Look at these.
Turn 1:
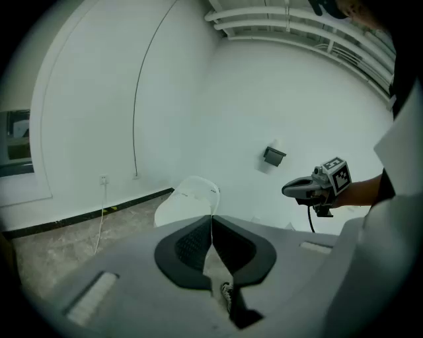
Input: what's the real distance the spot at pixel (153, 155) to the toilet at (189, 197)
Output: Around 66.1 centimetres, point to point.
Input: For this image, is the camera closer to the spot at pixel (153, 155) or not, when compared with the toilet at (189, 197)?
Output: No.
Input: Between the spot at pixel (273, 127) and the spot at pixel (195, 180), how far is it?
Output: About 92.2 centimetres, straight-line.
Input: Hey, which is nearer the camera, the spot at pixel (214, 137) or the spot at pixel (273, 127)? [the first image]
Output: That's the spot at pixel (273, 127).
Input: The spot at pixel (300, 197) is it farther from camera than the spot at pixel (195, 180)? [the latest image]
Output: No.
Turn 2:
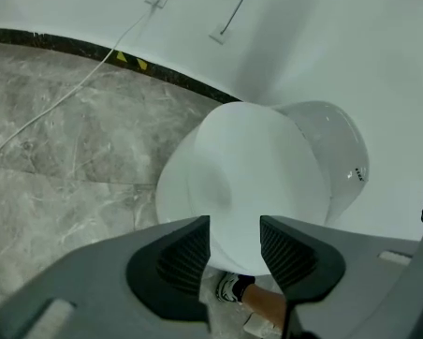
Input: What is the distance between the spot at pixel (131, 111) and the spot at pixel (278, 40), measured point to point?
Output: I'd say 85.6 centimetres.
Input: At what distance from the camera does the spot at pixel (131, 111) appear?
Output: It's 59.3 centimetres away.
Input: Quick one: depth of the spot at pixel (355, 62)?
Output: About 39.5 centimetres from the camera.
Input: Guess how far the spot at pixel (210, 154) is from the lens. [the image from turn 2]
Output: 19.7 centimetres.
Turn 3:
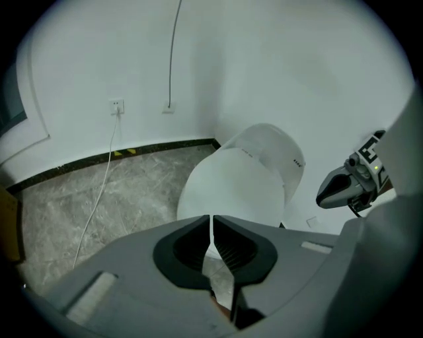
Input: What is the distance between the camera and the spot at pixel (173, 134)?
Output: 82.9 centimetres or so.
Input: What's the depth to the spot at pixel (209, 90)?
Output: The spot at pixel (209, 90) sits about 66.9 centimetres away.
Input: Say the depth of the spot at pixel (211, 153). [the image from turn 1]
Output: Around 117.4 centimetres.
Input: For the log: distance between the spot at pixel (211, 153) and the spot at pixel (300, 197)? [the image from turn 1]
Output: About 102.8 centimetres.
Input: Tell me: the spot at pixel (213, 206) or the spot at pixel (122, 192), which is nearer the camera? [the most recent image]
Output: Closer: the spot at pixel (213, 206)
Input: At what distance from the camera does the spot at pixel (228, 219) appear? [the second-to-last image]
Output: It's roughly 18.1 centimetres from the lens.
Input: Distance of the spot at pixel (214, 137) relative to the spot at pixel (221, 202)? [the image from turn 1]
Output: About 80.8 centimetres apart.
